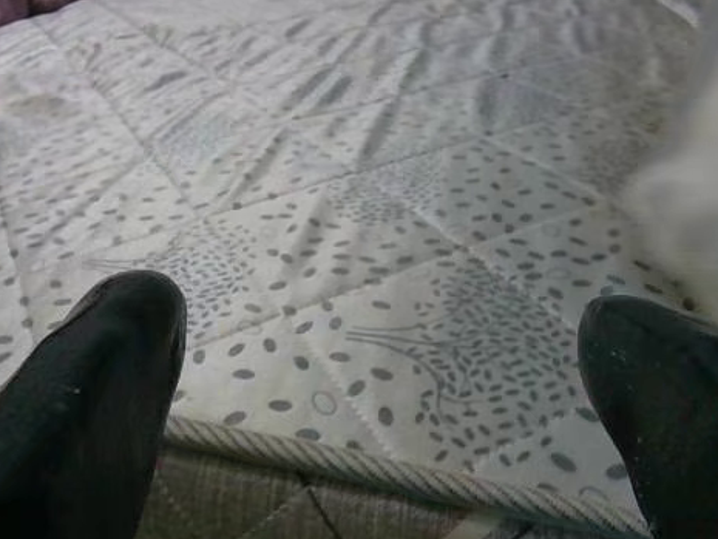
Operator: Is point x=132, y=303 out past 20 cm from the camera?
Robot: No.
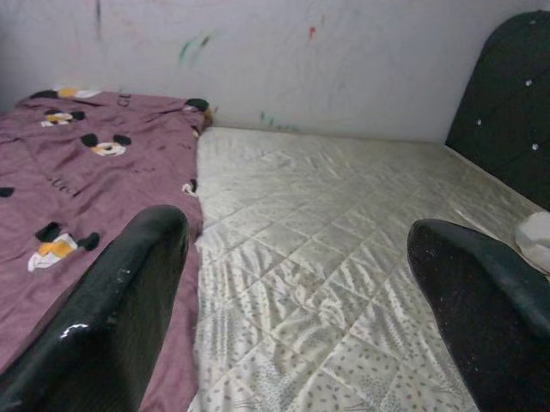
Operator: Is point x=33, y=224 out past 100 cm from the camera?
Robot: No.
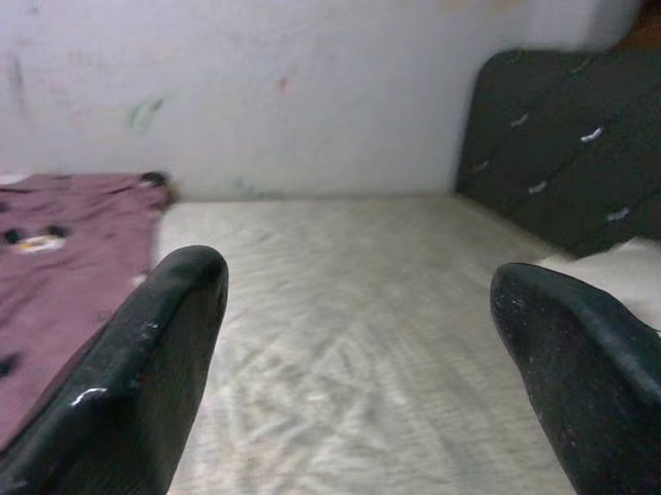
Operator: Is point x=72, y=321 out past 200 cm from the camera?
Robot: No.
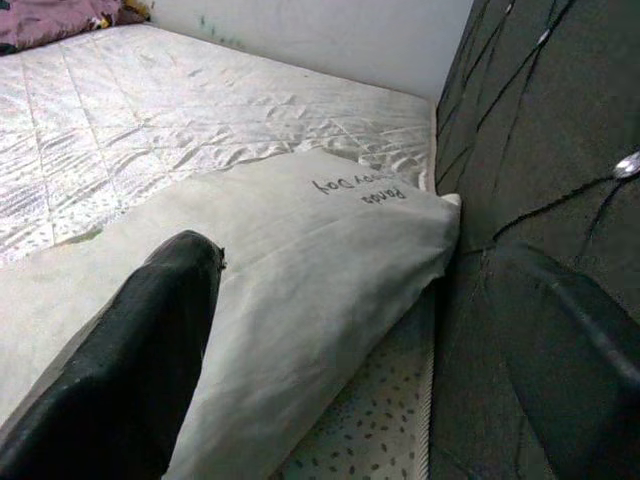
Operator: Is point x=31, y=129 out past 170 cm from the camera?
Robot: No.
